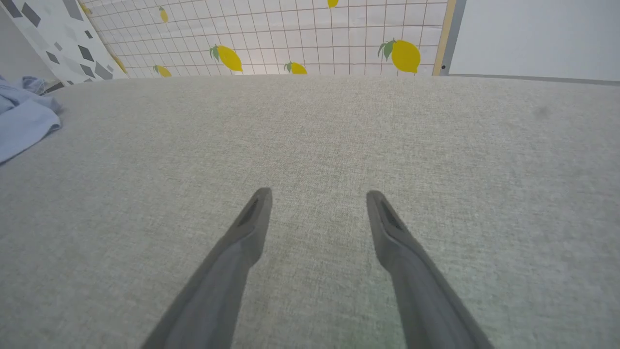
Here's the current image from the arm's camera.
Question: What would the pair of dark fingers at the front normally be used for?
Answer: They are normally used for gripping and picking things up.

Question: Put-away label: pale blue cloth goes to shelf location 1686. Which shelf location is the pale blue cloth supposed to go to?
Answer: It is supposed to go to shelf location 1686.

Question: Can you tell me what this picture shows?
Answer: Two dark gripper fingers reach over a mostly empty grey surface, with some pale blue cloth at the left and a lemon-patterned grid backdrop behind.

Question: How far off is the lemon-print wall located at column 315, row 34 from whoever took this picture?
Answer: 69.3 centimeters

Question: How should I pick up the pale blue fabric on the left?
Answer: Pinch a fold gently and lift.

